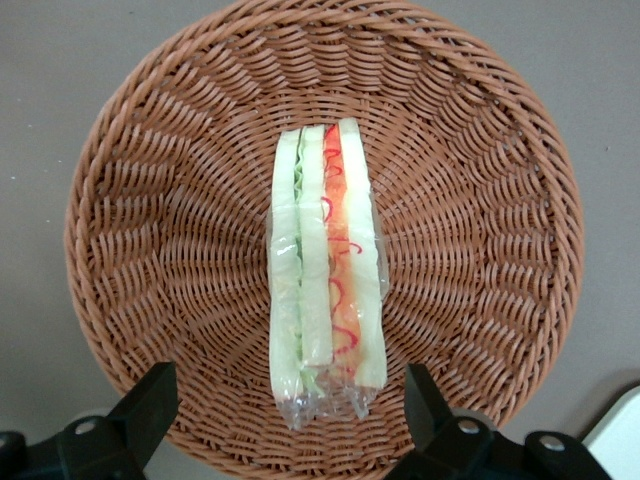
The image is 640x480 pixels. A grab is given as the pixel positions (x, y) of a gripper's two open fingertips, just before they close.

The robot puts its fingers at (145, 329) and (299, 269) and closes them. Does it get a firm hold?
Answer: No

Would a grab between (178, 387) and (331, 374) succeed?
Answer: No

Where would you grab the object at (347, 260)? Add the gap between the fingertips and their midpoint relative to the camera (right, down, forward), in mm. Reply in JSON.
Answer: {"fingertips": [[248, 304], [409, 290]], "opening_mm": 72, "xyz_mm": [2, 24, 173]}

